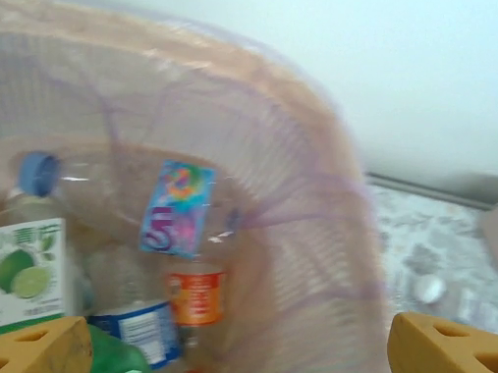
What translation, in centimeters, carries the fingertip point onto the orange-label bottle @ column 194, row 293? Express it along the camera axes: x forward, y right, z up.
(22.1, -3.2, -4.8)
